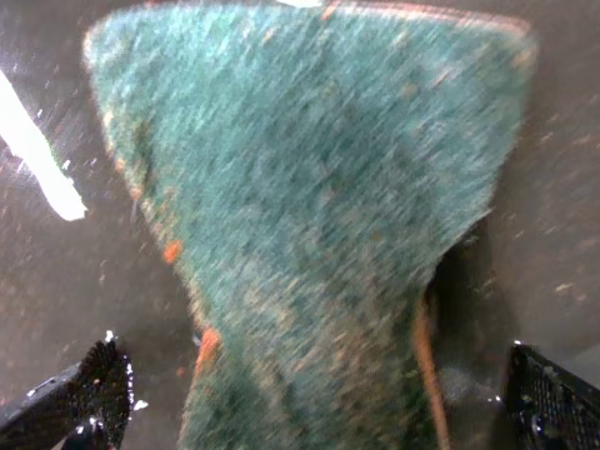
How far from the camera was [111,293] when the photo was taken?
0.312 ft

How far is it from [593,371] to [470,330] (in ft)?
0.108

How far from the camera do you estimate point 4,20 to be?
0.255 ft

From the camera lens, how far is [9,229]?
91 millimetres

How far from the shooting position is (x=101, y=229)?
90mm

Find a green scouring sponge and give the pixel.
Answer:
[316,188]

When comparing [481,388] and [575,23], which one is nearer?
[575,23]

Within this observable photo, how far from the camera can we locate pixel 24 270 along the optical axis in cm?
9.4

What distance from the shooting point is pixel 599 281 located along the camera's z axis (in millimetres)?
87

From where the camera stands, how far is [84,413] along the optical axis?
80mm

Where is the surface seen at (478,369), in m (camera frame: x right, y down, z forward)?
(0.043, 0.035, 0.096)

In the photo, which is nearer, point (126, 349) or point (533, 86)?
point (533, 86)

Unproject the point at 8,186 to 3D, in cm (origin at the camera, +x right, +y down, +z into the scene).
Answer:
(-6.2, -0.8, 8.8)

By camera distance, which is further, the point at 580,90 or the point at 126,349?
the point at 126,349

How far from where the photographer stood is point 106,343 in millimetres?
100

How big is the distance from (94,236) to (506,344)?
98mm

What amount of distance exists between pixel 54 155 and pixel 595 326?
0.126m

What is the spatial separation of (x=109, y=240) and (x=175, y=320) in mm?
24
